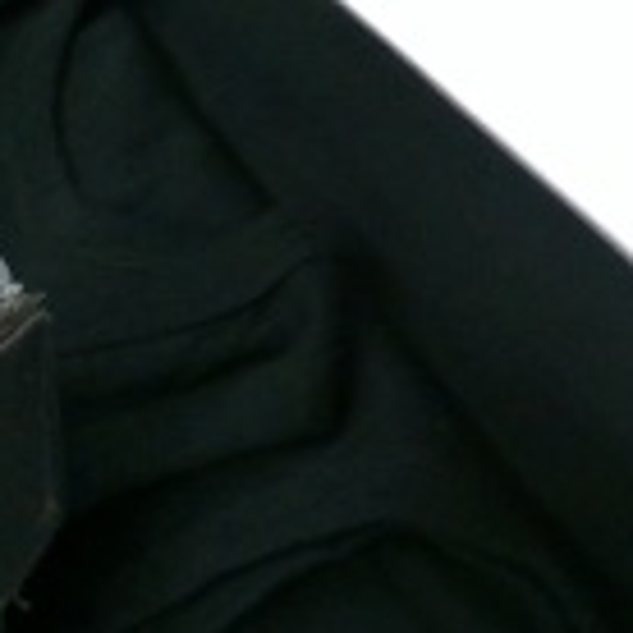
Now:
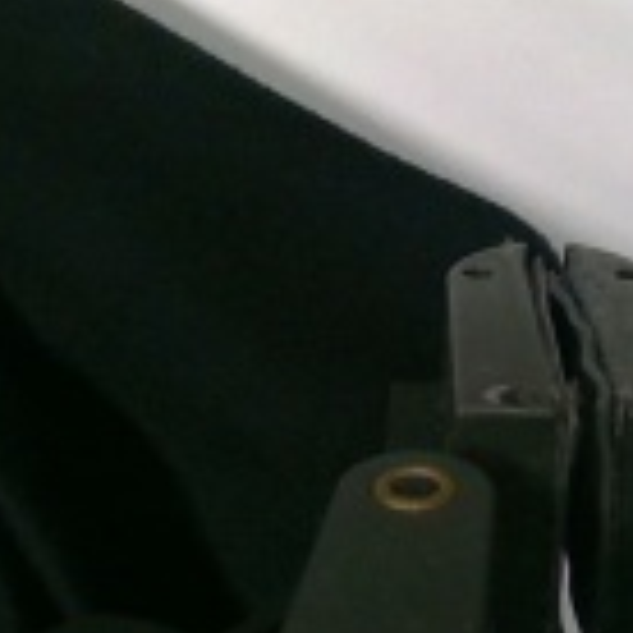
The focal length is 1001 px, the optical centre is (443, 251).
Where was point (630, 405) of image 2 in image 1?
on the gripper
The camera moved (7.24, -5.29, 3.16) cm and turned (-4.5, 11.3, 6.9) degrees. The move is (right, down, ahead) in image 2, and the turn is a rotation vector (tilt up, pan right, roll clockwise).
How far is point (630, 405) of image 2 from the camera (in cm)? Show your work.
Same point in image 1: it moves with the camera, so can't triangulate
Estimated depth ~ 7.6 cm
